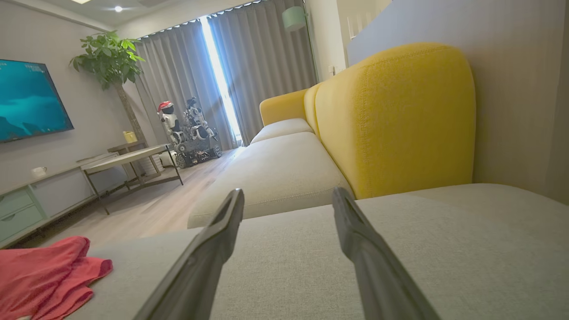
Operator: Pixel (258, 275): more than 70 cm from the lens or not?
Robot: no
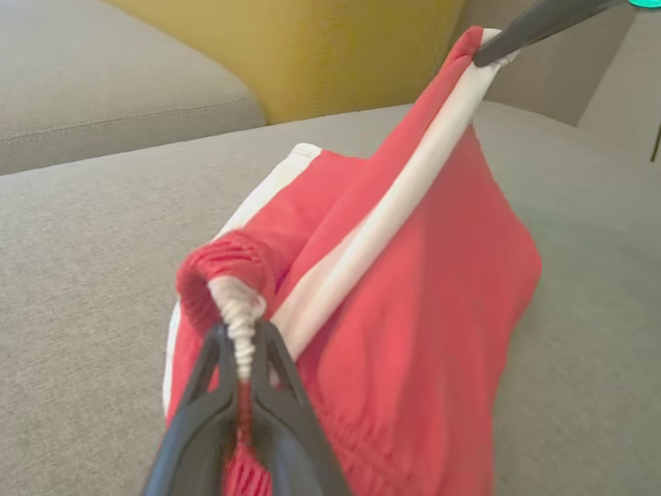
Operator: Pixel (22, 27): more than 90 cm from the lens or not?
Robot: no
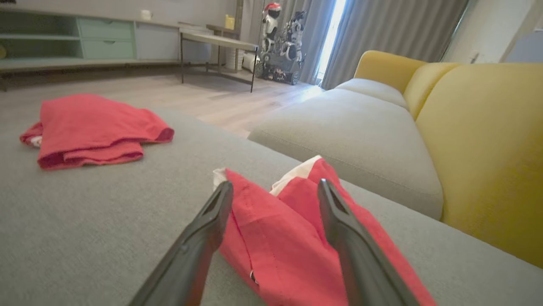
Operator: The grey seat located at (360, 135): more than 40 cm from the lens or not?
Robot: yes
